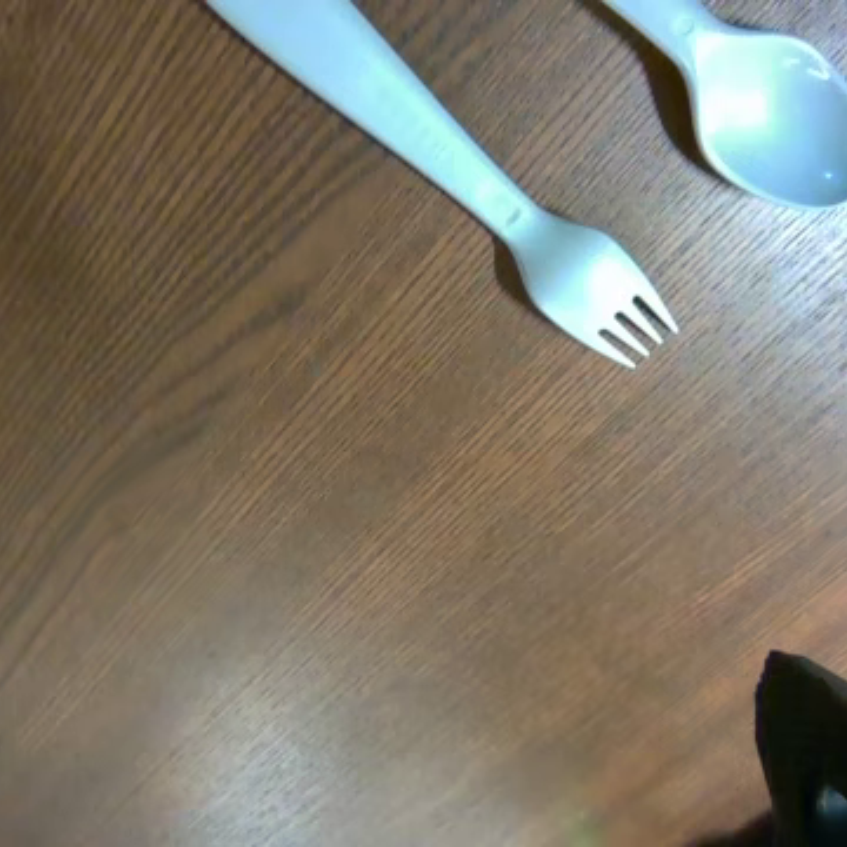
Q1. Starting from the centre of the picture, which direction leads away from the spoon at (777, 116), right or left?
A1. left

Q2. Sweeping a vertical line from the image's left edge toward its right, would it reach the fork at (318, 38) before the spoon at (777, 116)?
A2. yes

